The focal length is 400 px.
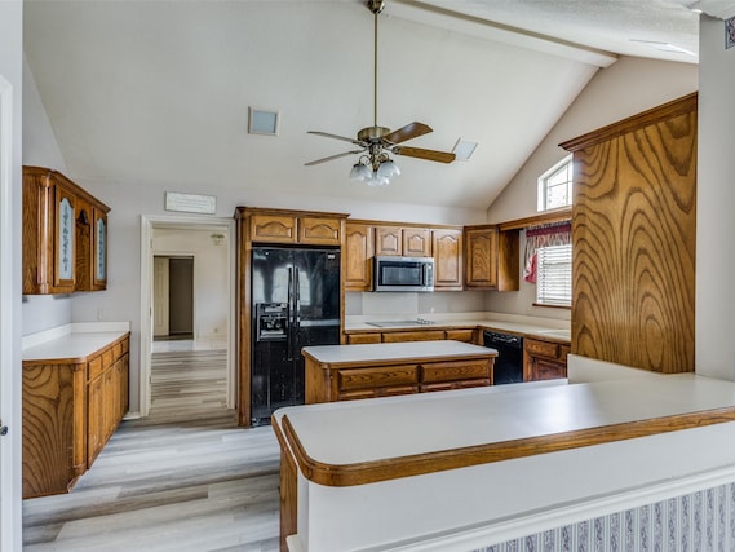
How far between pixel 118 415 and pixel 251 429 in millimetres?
1261

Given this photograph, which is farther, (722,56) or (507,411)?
(722,56)

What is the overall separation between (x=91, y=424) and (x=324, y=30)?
3570mm

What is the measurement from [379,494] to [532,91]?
4430mm

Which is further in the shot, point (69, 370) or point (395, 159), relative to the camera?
point (395, 159)

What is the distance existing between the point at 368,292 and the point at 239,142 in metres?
2.38

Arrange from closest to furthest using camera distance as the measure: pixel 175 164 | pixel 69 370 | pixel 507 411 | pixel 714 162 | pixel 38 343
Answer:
1. pixel 507 411
2. pixel 714 162
3. pixel 69 370
4. pixel 38 343
5. pixel 175 164

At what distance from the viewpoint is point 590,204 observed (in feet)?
6.89

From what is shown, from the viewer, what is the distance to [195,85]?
3.42m

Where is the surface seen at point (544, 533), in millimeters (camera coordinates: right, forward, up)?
(483, 1107, -704)

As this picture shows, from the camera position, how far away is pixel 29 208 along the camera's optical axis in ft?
8.43

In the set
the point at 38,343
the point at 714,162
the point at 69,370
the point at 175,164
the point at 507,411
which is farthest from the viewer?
the point at 175,164

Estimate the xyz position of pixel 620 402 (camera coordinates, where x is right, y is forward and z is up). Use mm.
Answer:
(818, 1321, -410)

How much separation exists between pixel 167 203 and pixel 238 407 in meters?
2.29

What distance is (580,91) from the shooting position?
4.44 metres

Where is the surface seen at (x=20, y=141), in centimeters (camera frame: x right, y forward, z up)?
(-142, 157, 55)

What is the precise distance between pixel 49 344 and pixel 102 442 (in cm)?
93

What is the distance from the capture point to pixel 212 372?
5944 mm

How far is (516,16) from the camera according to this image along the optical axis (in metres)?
2.54

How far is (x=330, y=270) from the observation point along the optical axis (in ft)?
14.1

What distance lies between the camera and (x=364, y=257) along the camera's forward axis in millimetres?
4913

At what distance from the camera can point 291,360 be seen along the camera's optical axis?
13.4ft

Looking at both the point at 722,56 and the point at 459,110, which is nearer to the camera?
the point at 722,56
